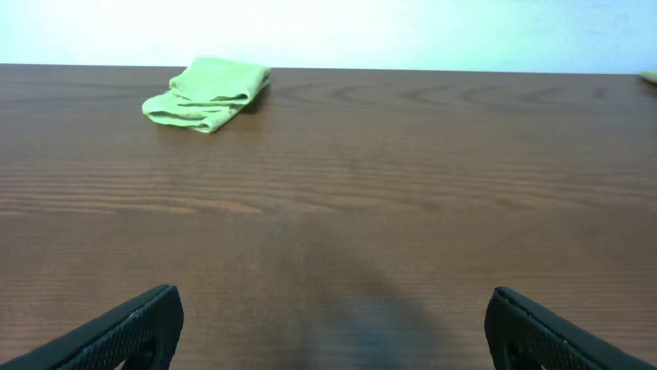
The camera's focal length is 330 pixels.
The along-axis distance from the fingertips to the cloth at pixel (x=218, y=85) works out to 39.6 cm.
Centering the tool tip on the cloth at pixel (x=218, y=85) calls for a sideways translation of 15.5 cm to the left.
